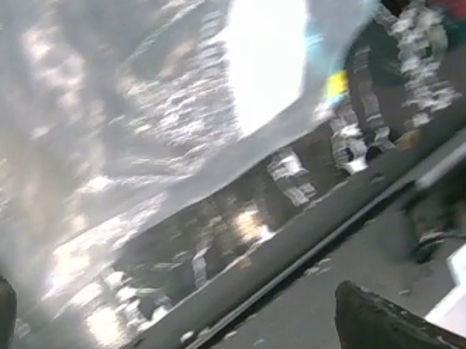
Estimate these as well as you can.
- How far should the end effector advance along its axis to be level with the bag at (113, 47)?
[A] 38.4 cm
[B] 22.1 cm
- B
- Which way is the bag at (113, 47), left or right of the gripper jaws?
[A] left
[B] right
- A
